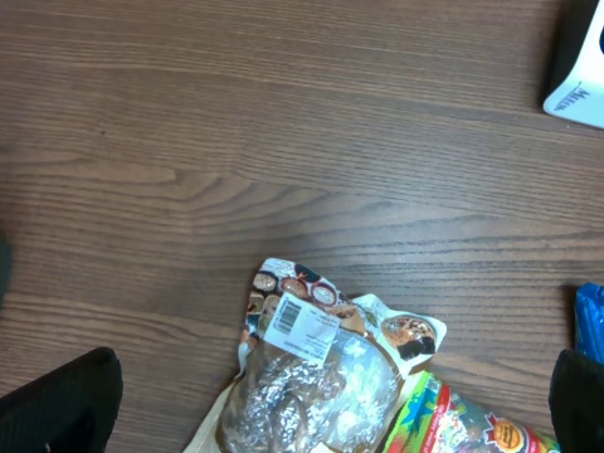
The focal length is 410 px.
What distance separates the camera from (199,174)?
0.360m

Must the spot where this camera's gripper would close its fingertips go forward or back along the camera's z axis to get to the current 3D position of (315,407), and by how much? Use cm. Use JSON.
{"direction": "forward", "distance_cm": 20.9}

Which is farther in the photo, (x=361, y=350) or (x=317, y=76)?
(x=317, y=76)

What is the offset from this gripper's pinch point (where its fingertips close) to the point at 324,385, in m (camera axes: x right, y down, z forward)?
(0.011, 0.085, 0.208)

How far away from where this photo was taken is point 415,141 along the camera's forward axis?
1.154 ft

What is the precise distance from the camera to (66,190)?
36.5 centimetres

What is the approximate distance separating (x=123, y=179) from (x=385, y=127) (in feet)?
0.758

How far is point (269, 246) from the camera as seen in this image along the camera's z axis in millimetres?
350

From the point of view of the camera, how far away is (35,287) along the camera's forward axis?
0.358 metres

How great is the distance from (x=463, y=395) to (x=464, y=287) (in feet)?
0.293

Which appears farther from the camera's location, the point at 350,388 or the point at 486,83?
the point at 486,83

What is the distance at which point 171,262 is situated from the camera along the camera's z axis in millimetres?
353

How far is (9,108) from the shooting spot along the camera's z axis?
37.4 centimetres

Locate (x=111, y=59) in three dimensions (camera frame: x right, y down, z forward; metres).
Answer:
(-0.169, -0.148, 0.374)

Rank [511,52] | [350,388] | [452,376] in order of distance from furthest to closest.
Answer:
1. [511,52]
2. [452,376]
3. [350,388]

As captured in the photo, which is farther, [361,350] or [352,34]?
[352,34]

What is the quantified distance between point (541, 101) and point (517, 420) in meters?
0.277

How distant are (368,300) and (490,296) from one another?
4.36 inches

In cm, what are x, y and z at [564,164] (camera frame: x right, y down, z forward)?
(23.1, -5.5, 34.2)

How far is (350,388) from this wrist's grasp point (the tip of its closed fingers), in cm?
22.8

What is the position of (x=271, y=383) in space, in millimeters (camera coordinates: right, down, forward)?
(-22, 116, 304)

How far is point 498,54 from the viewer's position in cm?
35.4

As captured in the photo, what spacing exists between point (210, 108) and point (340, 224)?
0.500ft

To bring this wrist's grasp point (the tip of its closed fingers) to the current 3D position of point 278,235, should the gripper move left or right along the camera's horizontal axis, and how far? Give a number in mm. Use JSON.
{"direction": "left", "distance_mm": 25}

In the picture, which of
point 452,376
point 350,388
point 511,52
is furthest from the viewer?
point 511,52

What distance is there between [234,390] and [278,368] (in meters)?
0.041

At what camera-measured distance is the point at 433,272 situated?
13.39 inches
